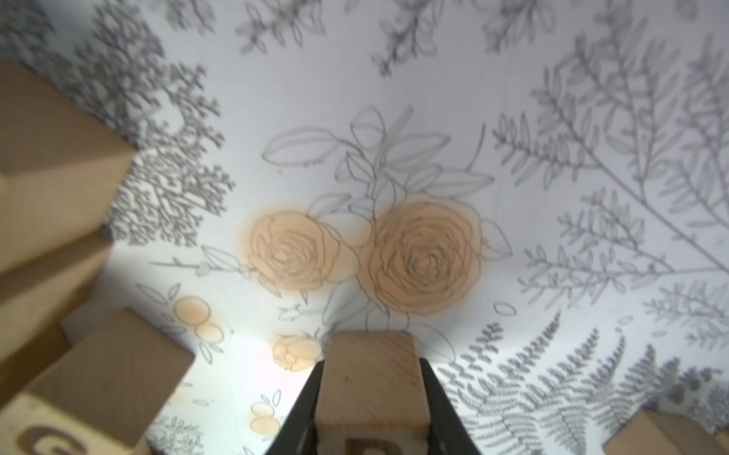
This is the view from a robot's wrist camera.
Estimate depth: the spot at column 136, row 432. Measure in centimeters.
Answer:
7.1 centimeters
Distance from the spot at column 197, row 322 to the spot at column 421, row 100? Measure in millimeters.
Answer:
97 millimeters
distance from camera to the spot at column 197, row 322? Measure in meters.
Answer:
0.088 meters
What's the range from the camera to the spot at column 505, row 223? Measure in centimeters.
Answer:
7.7 centimeters
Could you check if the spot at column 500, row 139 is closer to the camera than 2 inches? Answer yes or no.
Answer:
no
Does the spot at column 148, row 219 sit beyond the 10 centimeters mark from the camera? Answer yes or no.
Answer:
no
